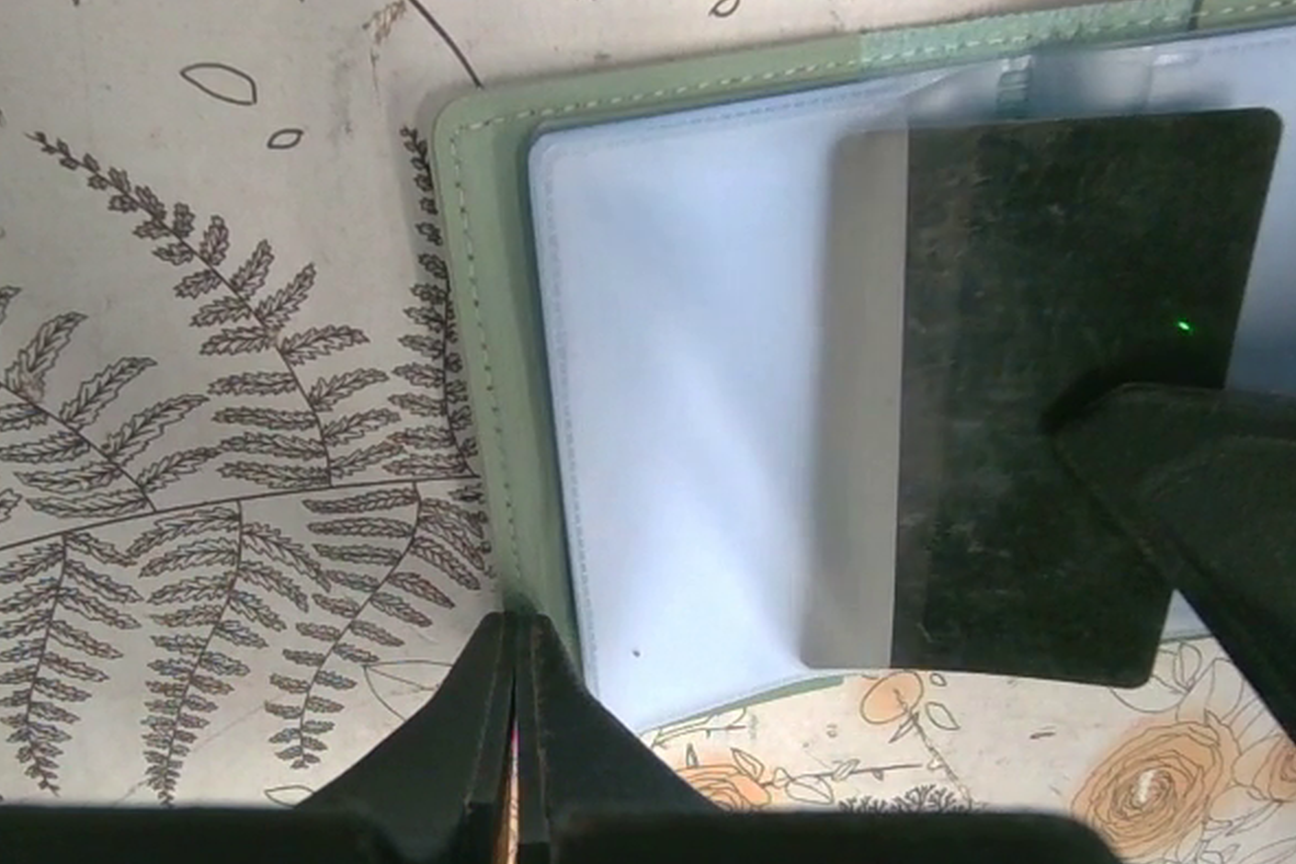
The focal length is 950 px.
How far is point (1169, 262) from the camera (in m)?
0.125
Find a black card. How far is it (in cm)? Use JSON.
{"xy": [1080, 218], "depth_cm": 12.6}
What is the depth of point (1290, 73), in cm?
13.3
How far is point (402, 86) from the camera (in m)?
0.115
